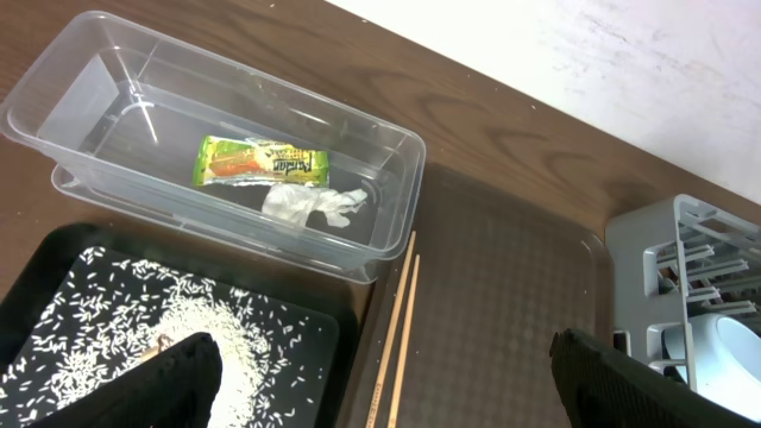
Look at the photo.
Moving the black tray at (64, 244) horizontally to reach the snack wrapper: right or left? right
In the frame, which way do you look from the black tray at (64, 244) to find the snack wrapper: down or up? up
